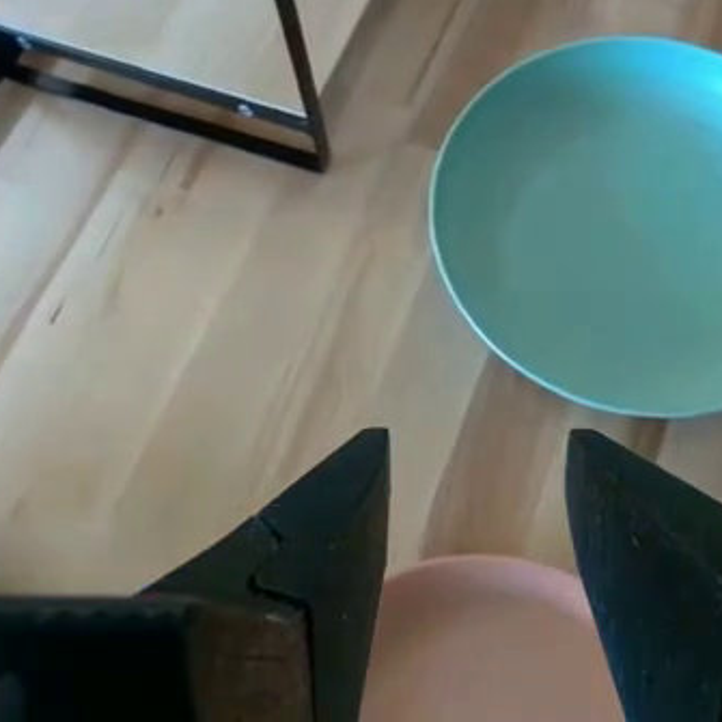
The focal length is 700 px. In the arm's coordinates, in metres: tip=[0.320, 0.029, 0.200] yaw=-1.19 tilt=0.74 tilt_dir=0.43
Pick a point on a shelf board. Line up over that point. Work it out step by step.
Shelf board: at (167, 7)
Spot straight below the gripper: (471, 566)
Gap right in the picture ≈ -0.149 m
Gap up in the picture ≈ 0.271 m
Picture right, in the arm's axes = (cos(yaw), sin(yaw)) = (cos(-1.19), sin(-1.19)) = (0.372, -0.928)
Picture up, in the arm's axes = (-sin(yaw), cos(yaw)) = (0.928, 0.372)
Move = gap right × picture right + gap up × picture up = -0.149 × (0.372, -0.928) + 0.271 × (0.928, 0.372) = (0.196, 0.239) m
Goal = tip + move = (0.320, 0.029) + (0.196, 0.239) = (0.516, 0.268) m
Distance to move = √(0.196² + 0.239²) = 0.309 m
Lined up before moving (within 0.02 m)? 0.309 ≥ 0.02, so no
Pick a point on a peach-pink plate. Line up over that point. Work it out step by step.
Peach-pink plate: at (488, 656)
Spot straight below the gripper: (471, 566)
Gap right in the picture ≈ 0.006 m
Gap up in the picture ≈ -0.036 m
Picture right, in the arm's axes = (cos(yaw), sin(yaw)) = (cos(-1.19), sin(-1.19)) = (0.372, -0.928)
Picture up, in the arm's axes = (-sin(yaw), cos(yaw)) = (0.928, 0.372)
Move = gap right × picture right + gap up × picture up = 0.006 × (0.372, -0.928) + (-0.036) × (0.928, 0.372) = (-0.031, -0.019) m
Goal = tip + move = (0.320, 0.029) + (-0.031, -0.019) = (0.289, 0.010) m
Distance to move = √((-0.031)² + (-0.019)²) = 0.036 m
Lined up before moving (within 0.02 m)? 0.036 ≥ 0.02, so no
